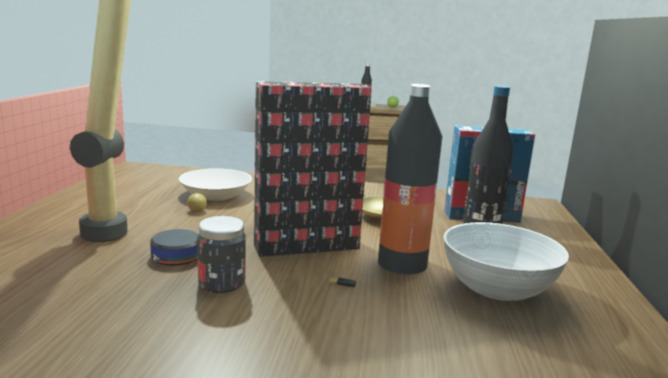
From the viewpoint, point (224,182) is farther than the bowl near (503,253) by approximately 36.7 cm.
The actual distance between the USB stick near (343,282) and point (437,164) is close to 24.3 cm.
The segment joining the bowl near (503,253) and the box near (309,166) has a length of 37.0 cm.
